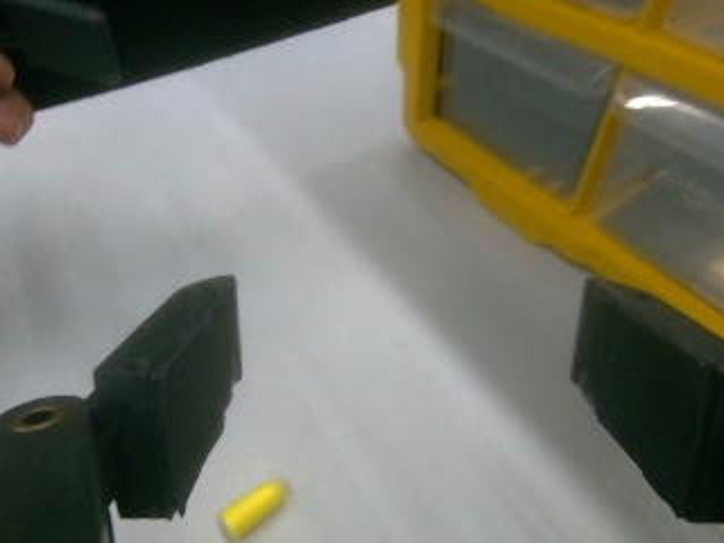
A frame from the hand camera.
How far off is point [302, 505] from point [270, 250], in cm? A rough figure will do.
Roughly 14 cm in a straight line.

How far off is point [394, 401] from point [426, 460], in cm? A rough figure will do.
Roughly 3 cm in a straight line.

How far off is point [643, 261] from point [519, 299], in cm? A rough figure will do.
Roughly 6 cm in a straight line.

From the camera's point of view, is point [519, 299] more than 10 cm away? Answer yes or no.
yes

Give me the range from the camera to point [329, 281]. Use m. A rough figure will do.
Close to 0.27 m.

